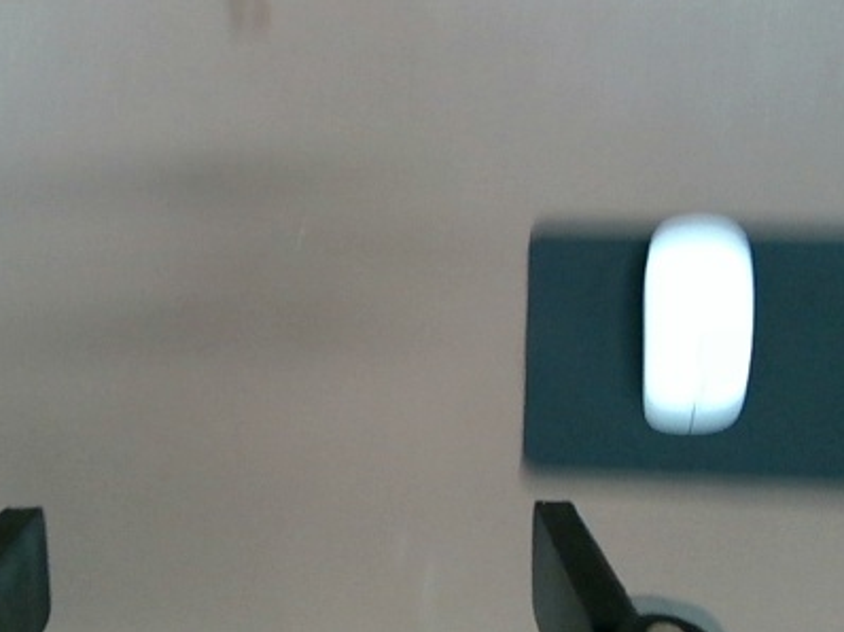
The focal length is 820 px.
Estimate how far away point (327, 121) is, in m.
0.48
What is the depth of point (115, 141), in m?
0.50
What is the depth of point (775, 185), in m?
0.46
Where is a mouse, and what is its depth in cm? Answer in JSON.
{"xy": [696, 321], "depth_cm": 45.9}
